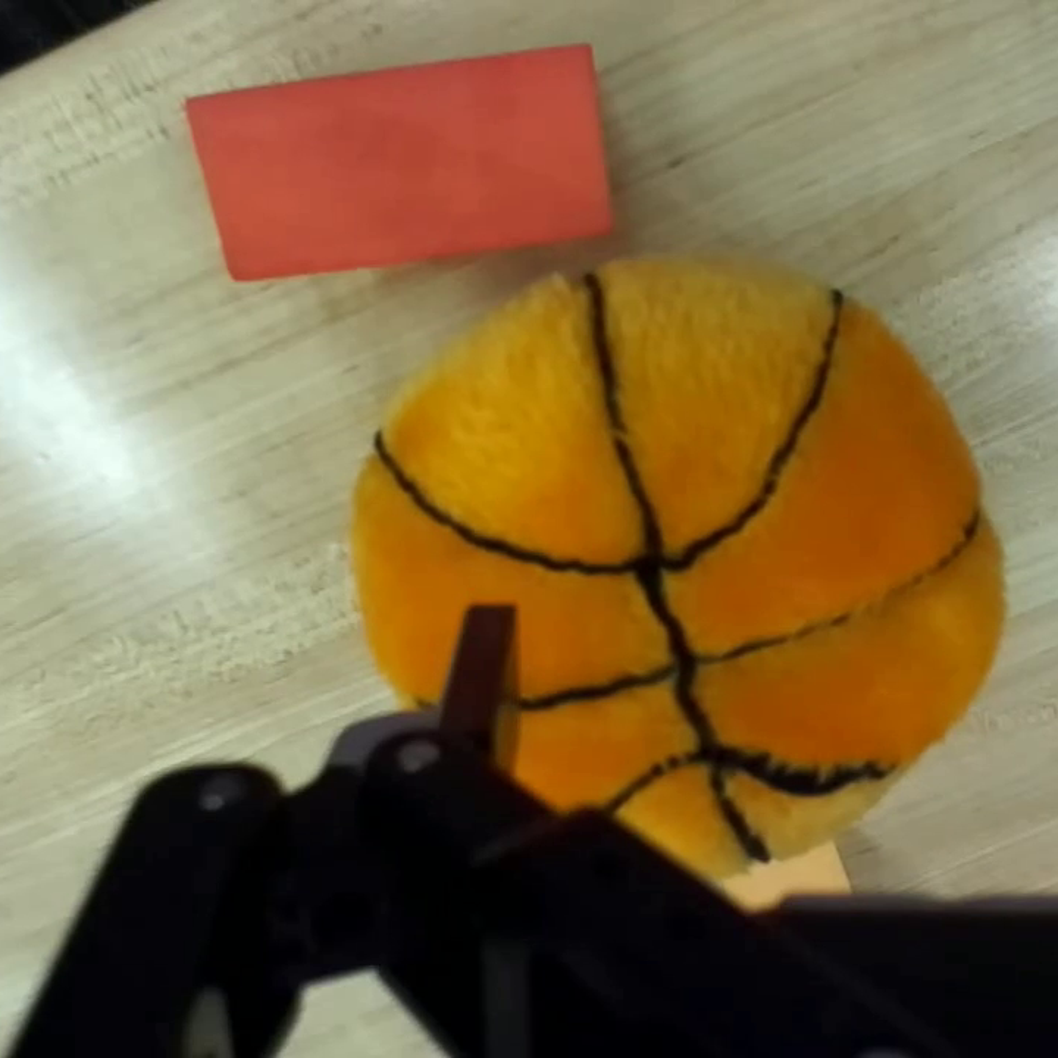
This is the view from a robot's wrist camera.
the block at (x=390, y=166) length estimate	80 millimetres
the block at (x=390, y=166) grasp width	37 millimetres
